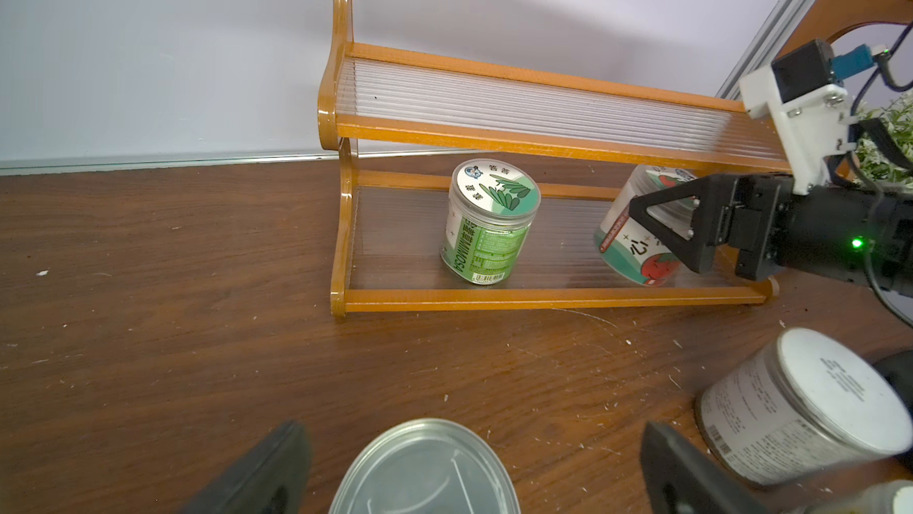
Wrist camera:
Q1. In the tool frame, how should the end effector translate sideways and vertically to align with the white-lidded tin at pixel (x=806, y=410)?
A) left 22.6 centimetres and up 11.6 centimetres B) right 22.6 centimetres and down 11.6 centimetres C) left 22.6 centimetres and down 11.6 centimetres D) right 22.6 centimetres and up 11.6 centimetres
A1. B

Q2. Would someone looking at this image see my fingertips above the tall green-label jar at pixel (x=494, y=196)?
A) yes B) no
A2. B

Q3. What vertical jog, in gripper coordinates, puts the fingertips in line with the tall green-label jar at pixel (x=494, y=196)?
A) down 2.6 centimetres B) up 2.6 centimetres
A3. A

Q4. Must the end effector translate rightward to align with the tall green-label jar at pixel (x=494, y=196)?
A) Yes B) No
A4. A

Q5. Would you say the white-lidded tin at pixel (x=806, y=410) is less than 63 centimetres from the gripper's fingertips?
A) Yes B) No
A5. A

